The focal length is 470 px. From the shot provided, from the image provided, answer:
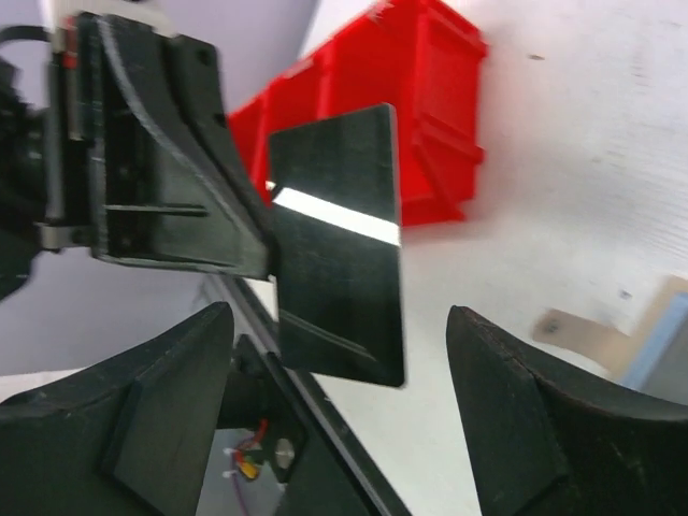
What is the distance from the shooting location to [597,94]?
297mm

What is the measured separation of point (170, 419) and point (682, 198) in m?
0.275

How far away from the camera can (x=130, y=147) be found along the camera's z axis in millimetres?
196

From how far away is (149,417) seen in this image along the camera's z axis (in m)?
0.086

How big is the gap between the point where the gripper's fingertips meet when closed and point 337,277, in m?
0.012

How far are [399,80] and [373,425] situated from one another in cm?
31.7

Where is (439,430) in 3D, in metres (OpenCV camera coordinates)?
(0.072, 0.130, 0.351)

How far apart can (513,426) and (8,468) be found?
8.2cm

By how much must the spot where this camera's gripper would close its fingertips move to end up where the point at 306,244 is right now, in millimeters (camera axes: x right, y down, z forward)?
(-11, -23, 10)

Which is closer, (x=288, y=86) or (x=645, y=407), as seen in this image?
(x=645, y=407)

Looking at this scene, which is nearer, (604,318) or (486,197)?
(604,318)

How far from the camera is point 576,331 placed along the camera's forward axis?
262 millimetres

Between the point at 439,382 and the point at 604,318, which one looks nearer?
the point at 604,318

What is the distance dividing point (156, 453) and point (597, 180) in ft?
0.951

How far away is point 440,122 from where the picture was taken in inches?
12.68

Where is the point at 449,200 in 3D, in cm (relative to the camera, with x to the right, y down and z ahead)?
(7.5, -4.1, 32.9)

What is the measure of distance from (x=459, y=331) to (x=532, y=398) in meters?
0.051

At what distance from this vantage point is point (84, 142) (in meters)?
0.199

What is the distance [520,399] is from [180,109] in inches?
6.96

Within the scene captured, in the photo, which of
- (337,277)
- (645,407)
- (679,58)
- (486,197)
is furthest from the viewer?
(486,197)

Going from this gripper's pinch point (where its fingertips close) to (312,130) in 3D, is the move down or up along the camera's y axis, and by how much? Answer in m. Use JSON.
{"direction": "up", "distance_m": 0.060}

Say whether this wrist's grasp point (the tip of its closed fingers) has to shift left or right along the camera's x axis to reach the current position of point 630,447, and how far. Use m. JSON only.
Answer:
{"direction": "right", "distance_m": 0.036}

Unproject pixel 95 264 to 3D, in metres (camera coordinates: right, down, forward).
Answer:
(-0.366, 0.010, 0.686)

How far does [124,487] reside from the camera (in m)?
0.077

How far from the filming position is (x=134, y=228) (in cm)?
20.2

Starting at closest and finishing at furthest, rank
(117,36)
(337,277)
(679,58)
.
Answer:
(337,277)
(117,36)
(679,58)

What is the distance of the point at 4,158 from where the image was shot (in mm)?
246
